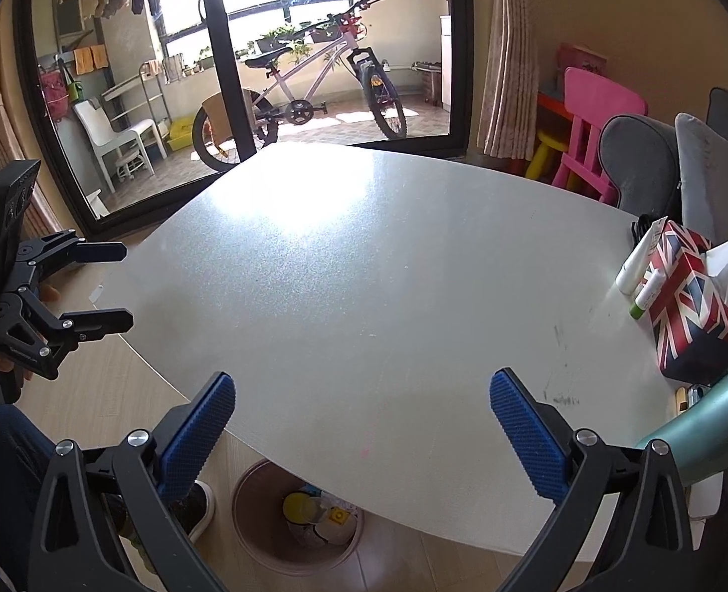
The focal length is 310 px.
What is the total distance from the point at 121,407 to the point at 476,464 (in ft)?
3.237

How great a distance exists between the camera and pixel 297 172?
0.526 m

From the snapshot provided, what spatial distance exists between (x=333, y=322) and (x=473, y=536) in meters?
0.229

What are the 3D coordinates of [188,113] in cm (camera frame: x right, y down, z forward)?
(-167.8, -173.9, 219.7)

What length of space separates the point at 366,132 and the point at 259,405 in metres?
1.930

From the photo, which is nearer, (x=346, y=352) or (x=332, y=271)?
(x=346, y=352)

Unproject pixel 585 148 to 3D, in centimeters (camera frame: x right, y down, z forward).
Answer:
(83.9, -54.7, 83.6)

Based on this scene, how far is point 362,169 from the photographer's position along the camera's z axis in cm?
51.0

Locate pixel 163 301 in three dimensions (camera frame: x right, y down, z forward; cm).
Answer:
(-25.7, 0.9, 33.4)

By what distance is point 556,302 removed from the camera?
0.938 ft

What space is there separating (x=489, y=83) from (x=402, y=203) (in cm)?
113.2

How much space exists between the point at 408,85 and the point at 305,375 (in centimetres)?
281.4

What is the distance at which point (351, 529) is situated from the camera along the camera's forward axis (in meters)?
0.472

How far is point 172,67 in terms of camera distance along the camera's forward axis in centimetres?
183.1

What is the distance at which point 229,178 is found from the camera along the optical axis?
0.552 m

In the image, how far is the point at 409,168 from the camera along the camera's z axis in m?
0.498

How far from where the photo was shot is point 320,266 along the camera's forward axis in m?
0.351

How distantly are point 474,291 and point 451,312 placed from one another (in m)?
0.039

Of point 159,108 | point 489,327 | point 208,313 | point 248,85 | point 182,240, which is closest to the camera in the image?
point 489,327

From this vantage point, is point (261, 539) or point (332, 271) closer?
point (332, 271)

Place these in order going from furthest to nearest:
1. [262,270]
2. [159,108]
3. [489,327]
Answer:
[159,108] > [262,270] > [489,327]

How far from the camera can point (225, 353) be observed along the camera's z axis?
28.0 centimetres
